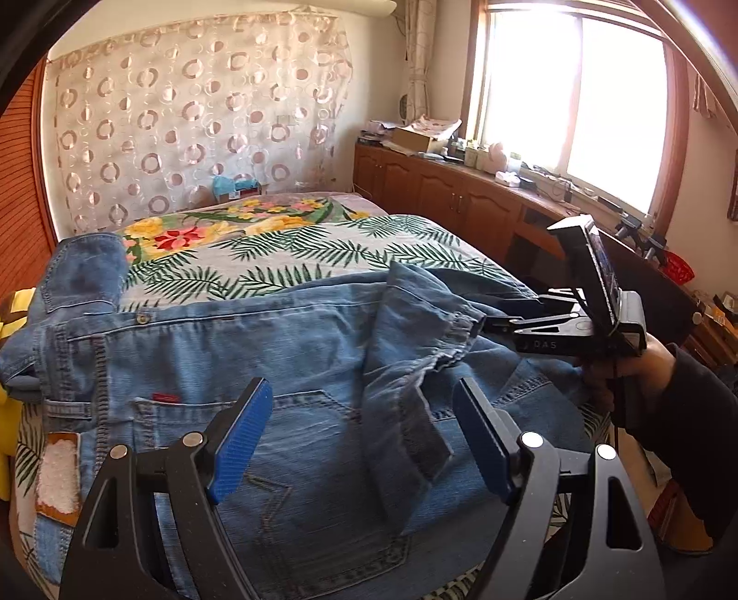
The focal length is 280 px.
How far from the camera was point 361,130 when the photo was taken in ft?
6.316

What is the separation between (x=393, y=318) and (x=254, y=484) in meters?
0.164

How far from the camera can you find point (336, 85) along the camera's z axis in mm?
1583

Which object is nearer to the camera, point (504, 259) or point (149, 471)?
point (149, 471)

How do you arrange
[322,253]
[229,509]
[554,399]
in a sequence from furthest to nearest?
[322,253] → [554,399] → [229,509]

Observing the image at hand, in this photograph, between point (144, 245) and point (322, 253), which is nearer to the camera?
point (322, 253)

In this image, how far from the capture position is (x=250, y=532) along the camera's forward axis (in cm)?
9.9

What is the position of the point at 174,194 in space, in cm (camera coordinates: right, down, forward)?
(-124.7, -77.5, 147.7)

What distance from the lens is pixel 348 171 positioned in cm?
208.4

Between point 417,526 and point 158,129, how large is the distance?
6.825 ft

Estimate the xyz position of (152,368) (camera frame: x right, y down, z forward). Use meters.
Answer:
(-0.146, 0.040, 0.156)

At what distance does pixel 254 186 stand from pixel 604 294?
6.450ft

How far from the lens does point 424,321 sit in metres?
0.226

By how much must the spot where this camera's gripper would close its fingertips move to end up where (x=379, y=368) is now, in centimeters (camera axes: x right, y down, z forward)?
(1.2, 0.4, 6.2)

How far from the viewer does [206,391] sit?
0.540ft

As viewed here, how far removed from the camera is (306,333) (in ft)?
0.711

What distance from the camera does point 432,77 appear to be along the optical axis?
1.523 meters

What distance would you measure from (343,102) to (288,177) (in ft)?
2.337

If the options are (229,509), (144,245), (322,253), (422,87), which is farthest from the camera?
(422,87)

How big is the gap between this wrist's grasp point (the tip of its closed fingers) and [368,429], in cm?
3.0

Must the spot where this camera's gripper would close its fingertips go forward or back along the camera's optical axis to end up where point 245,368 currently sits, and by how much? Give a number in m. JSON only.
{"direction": "forward", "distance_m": 0.052}

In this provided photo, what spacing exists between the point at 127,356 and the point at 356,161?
7.380 ft

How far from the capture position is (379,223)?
1.534 ft

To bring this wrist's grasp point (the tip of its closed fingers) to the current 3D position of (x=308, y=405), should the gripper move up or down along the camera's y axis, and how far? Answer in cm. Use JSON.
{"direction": "down", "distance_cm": 2.4}

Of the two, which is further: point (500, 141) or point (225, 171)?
point (225, 171)

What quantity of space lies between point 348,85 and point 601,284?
2.235 m

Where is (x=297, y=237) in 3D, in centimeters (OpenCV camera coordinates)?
(-9.3, -10.5, 39.4)
